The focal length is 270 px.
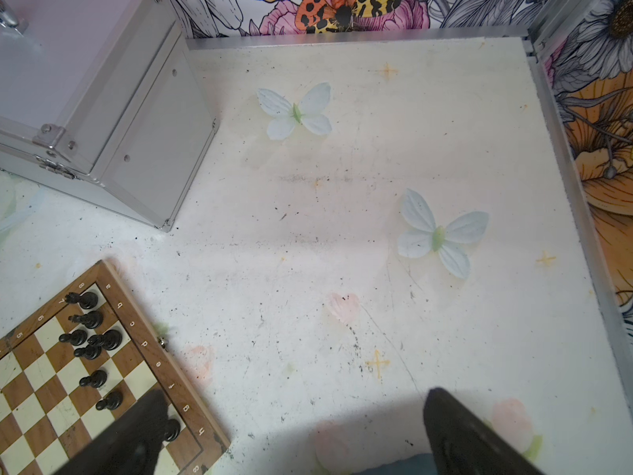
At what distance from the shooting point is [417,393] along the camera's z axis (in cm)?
28.1

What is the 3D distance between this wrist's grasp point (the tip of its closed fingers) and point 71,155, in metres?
0.22

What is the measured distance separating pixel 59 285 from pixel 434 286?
0.44 meters

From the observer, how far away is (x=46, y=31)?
0.626ft

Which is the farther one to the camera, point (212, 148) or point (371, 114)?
point (371, 114)

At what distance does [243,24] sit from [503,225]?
45.9 centimetres

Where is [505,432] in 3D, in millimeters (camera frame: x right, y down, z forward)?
(190, 185, 276)

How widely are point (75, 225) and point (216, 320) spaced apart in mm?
217

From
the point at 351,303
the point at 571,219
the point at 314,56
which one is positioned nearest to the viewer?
the point at 351,303

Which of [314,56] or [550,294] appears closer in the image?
[550,294]

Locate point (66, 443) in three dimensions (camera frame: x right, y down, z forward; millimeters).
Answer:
(-246, 189, 232)

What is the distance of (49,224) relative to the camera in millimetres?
311

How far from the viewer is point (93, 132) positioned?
0.19 meters

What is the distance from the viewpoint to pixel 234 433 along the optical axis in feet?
0.85

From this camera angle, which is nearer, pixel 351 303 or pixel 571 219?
pixel 351 303

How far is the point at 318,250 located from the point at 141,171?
0.655 feet

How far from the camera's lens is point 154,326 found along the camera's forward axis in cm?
28.3

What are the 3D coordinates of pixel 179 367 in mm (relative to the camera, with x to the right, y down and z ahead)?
(-150, 132, 273)

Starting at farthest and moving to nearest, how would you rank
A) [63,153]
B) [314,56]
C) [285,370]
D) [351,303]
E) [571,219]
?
[314,56], [571,219], [351,303], [285,370], [63,153]

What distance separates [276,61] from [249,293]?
0.32 m

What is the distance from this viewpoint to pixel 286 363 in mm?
281

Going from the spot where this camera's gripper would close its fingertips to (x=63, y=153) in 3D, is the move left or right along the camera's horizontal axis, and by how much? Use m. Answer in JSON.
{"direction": "left", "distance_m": 0.166}

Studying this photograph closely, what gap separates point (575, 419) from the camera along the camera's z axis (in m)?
0.28

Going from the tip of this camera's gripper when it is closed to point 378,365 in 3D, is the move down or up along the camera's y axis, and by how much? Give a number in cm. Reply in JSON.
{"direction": "down", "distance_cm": 7.4}

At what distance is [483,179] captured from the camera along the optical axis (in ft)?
1.18

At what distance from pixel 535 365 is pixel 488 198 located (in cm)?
18.1

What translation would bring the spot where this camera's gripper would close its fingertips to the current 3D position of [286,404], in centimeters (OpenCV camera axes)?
(-2.4, 10.9, 17.8)
